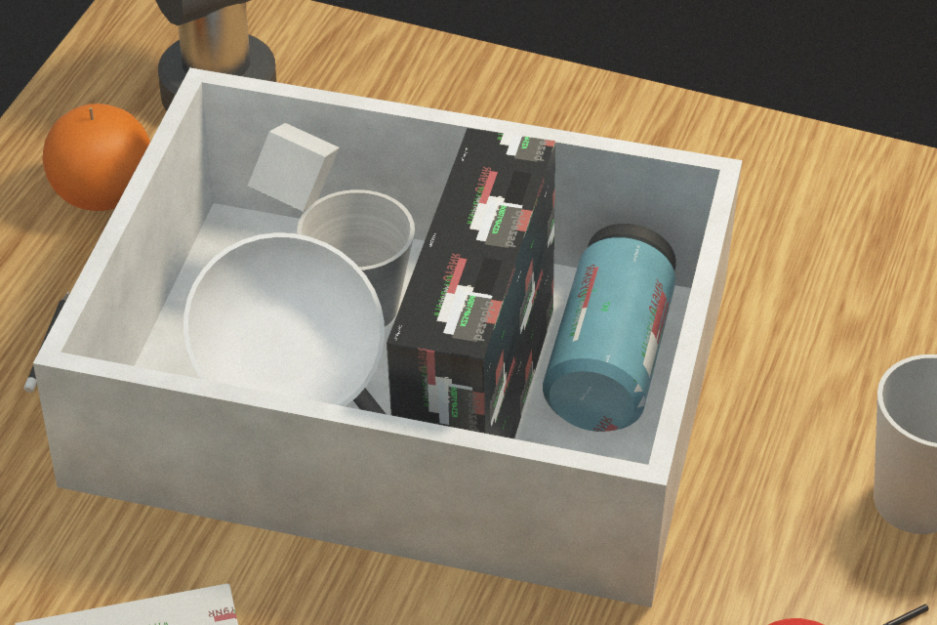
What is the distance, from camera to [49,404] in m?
1.363

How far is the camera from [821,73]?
313.4cm

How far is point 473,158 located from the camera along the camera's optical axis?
1.411 metres

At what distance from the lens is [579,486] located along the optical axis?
4.246 feet

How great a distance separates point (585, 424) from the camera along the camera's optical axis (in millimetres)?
1448

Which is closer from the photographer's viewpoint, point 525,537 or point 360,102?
point 525,537

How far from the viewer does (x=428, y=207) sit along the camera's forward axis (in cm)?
156.4

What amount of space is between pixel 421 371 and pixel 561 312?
25.7cm

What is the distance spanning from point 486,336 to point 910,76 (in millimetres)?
1975

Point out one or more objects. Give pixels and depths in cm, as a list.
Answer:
- cube (293, 166): 146.8 cm
- box (479, 290): 132.4 cm

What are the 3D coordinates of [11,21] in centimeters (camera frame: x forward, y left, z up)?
(319.6, 68.1, 43.2)

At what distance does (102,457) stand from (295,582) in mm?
149

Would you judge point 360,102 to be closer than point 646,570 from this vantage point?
No

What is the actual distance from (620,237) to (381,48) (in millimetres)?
354

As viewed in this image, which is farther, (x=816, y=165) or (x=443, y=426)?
(x=816, y=165)

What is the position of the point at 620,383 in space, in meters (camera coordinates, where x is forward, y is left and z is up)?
(1.412, -0.100, -0.047)

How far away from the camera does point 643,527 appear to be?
1.306 meters

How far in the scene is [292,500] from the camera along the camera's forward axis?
1.371 meters
